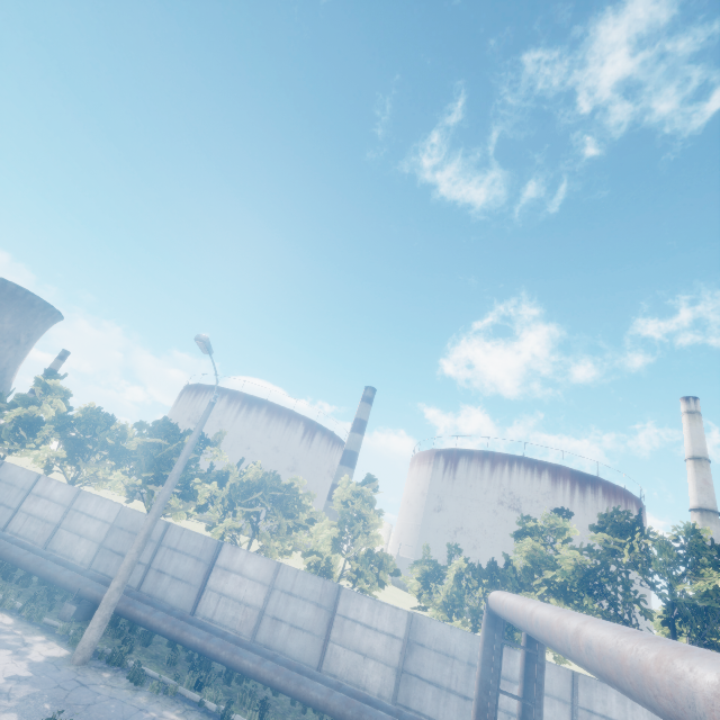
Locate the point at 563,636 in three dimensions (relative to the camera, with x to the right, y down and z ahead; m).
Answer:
(2.58, 3.51, 4.57)

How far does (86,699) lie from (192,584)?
6506 millimetres

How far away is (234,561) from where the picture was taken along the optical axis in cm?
1590

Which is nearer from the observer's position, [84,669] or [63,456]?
[84,669]

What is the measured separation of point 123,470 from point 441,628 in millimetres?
22832

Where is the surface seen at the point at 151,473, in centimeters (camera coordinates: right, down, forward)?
(-1115, 604, 1923)

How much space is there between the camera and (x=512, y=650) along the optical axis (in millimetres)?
13078

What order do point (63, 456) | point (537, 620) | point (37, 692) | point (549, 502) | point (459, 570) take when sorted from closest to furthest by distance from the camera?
point (537, 620), point (37, 692), point (459, 570), point (63, 456), point (549, 502)

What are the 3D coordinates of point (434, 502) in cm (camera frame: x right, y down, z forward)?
(1659, 3155, 7981)

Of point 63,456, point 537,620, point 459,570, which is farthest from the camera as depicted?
point 63,456

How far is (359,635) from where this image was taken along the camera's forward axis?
13836mm

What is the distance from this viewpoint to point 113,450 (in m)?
21.4

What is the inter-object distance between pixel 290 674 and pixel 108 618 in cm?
597

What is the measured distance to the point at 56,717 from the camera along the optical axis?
820 centimetres

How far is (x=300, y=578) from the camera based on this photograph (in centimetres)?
1521

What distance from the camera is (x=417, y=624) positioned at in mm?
13859

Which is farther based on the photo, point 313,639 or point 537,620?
point 313,639

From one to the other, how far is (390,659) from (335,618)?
2452mm

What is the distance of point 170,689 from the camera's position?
10.7 meters

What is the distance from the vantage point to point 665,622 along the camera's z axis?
1565 cm

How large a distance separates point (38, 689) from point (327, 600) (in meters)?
8.94

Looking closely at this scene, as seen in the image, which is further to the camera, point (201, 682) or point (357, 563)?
point (357, 563)

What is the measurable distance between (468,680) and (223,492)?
14218 mm
